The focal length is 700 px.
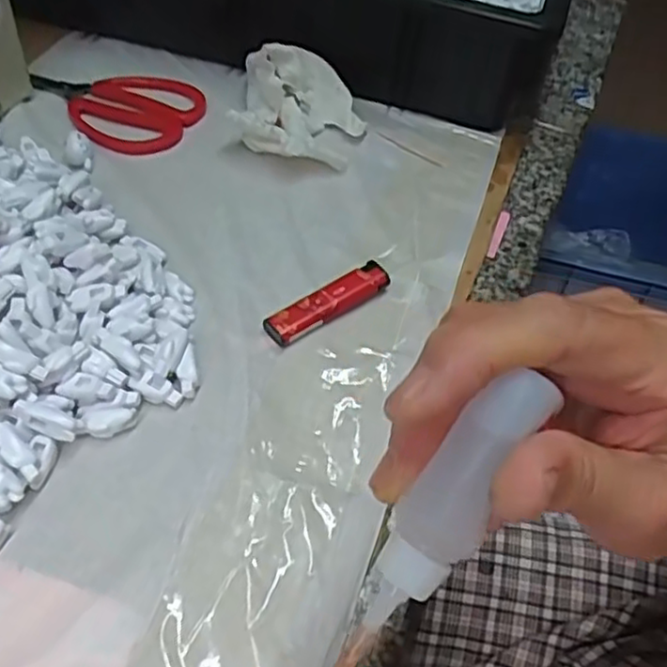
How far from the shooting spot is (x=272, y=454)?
1.050 ft

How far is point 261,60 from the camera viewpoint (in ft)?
1.601

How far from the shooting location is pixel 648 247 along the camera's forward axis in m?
1.585

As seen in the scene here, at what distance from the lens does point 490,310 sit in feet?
0.539

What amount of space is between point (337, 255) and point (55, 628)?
23.8 centimetres

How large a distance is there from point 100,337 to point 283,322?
0.091 meters

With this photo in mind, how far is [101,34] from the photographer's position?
580 millimetres

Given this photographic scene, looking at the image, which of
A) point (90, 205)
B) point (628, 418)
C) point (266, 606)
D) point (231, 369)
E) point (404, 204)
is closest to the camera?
point (628, 418)

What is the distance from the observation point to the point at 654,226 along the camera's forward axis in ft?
5.040

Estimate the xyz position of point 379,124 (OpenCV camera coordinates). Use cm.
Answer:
(3.3, -15.4, 51.1)

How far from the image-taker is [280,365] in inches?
13.87

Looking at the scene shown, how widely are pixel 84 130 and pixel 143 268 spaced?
168mm

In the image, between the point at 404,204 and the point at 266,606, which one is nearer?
the point at 266,606

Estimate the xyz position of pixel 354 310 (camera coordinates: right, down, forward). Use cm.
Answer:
(1.2, -1.3, 38.0)

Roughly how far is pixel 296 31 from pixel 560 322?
1.355 feet

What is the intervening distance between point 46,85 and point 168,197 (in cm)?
17.2

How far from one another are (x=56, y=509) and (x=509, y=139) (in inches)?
15.90

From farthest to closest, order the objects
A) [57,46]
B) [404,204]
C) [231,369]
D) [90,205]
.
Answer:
1. [57,46]
2. [404,204]
3. [90,205]
4. [231,369]

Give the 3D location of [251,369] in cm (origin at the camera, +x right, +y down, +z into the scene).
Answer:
(-4.1, 1.8, 35.0)

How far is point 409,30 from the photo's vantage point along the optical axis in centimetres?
47.3

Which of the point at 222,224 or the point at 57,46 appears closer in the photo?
the point at 222,224

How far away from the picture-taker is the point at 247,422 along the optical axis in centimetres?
33.0

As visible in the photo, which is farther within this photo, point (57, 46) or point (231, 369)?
point (57, 46)
